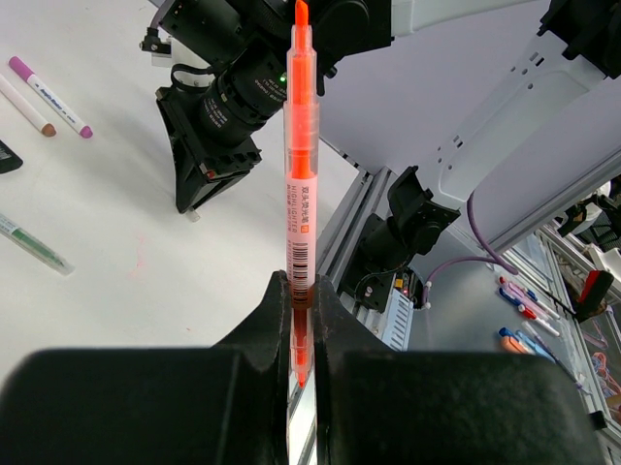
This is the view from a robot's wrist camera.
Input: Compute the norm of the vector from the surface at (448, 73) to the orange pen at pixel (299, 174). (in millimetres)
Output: ~688 millimetres
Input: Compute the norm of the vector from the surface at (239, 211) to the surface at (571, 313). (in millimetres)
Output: ~852 millimetres
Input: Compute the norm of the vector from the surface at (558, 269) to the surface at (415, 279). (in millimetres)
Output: ~689 millimetres
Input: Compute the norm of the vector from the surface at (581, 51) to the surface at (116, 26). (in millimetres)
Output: ~619 millimetres
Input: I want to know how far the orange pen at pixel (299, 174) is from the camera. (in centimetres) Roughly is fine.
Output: ~11 centimetres
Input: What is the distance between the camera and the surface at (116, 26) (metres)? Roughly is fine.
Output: ~0.58 metres
